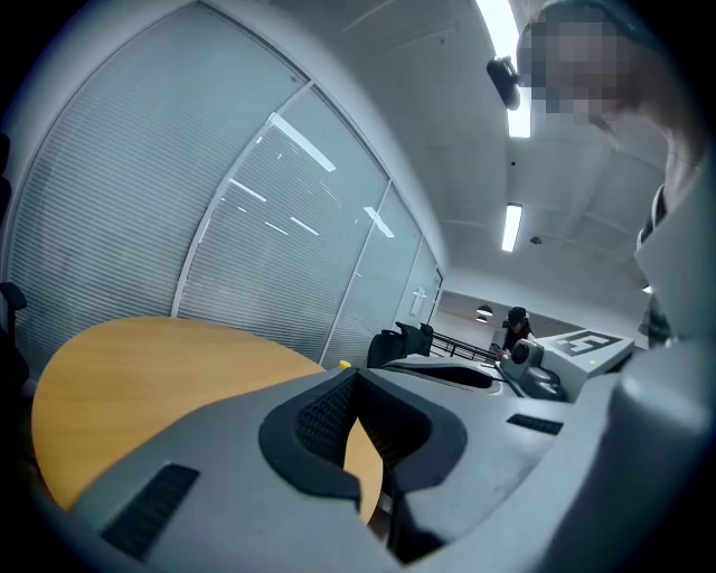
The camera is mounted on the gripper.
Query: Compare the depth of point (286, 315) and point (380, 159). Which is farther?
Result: point (380, 159)
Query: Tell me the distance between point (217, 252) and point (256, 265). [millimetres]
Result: 226 mm
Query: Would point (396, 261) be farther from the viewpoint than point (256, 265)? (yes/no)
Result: yes
